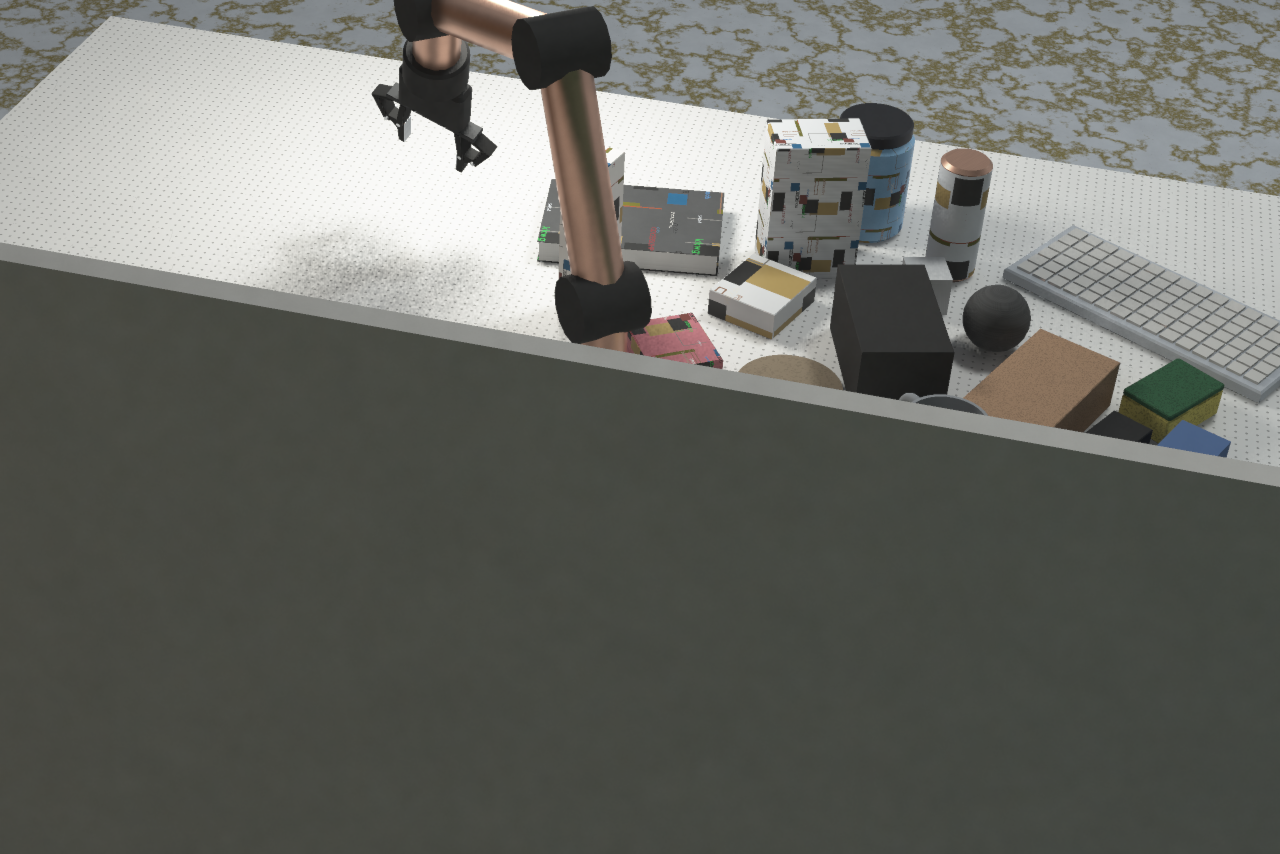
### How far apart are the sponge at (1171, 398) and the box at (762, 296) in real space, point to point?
roughly 0.41 m

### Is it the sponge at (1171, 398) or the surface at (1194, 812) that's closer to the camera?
the surface at (1194, 812)

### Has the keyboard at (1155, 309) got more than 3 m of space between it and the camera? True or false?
false

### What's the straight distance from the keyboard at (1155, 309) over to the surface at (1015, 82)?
roughly 2.12 m

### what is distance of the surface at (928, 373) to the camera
roughly 1.80 m

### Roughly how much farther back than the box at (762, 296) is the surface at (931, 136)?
roughly 1.86 m

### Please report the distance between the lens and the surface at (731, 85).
roughly 3.92 m

